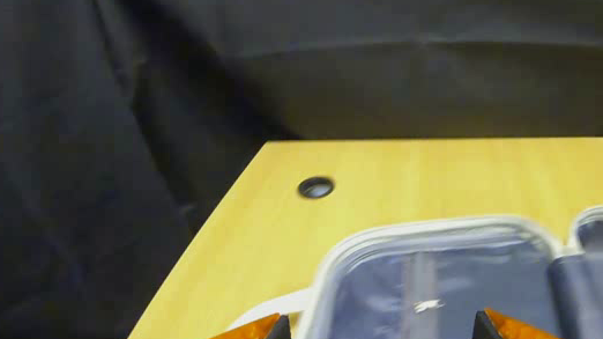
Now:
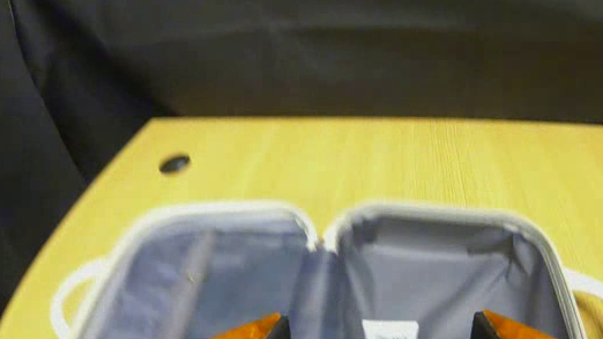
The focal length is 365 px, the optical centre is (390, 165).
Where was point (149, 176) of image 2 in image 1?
[287, 199]
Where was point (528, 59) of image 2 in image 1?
out of view
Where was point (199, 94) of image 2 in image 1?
[329, 111]
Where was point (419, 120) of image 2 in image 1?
[562, 138]
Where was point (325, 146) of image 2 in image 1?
[484, 164]
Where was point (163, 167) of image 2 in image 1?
[300, 190]
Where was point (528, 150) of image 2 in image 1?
out of view
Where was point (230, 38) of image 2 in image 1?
[374, 49]
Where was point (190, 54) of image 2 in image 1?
[322, 66]
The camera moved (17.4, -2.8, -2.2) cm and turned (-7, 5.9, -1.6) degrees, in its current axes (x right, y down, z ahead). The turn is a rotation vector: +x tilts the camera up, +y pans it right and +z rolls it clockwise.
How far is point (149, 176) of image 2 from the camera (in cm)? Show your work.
Same point in image 1: (287, 199)
Lens distortion: too large to triangulate
Depth ≈ 45.3 cm
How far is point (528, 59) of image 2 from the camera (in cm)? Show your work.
Same point in image 1: out of view, so can't triangulate
Depth ≈ 49.4 cm
